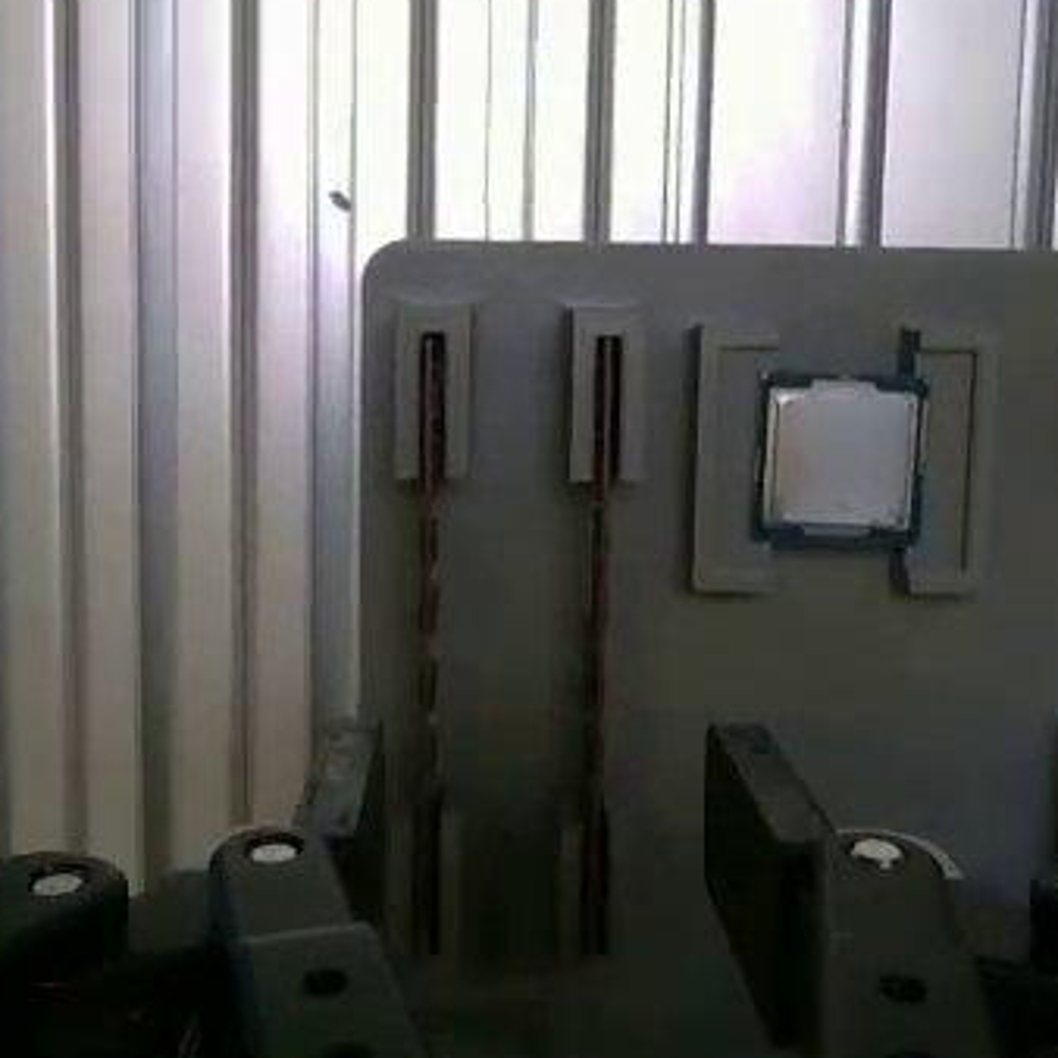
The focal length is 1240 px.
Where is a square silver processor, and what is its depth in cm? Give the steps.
Location: (840, 467)
Opposite edges: (842, 380), (842, 536)
Size in the image = 536 - 380 = 156 px
Actual size ≈ 3.4 cm
Distance = focal length * actual size / size in the image = 1240 * 3.4 / 156 = 27.0 cm
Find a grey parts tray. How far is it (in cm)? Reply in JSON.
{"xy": [561, 395], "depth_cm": 27.2}
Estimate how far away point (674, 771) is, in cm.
28.2
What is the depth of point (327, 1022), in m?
0.08
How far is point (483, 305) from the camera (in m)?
0.27
